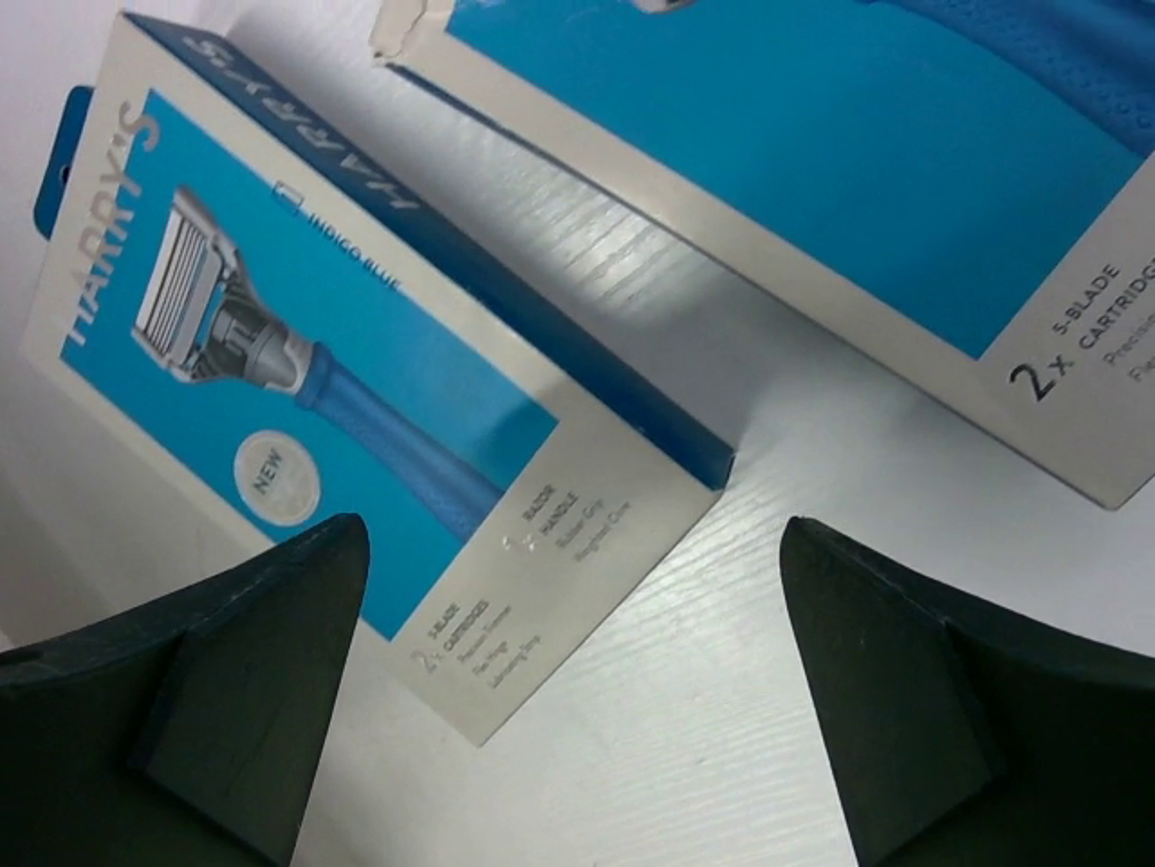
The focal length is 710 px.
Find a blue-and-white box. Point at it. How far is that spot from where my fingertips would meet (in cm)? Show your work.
Where the fingertips would meet: at (559, 520), depth ≈ 14.9 cm
Blue-and-white box: at (291, 335), depth ≈ 18.6 cm
Forward = object depth − fingertip depth = 18.6 − 14.9 = 3.7 cm
Right of the fingertips ≈ -7.1 cm
Down from the fingertips ≈ -4.4 cm
Distance = √(forward² + right² + down²) = √(3.7² + (-7.1)² + (-4.4)²) = 9.1 cm
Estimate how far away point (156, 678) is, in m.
0.08
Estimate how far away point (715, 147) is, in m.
0.14
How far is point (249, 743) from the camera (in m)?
0.10
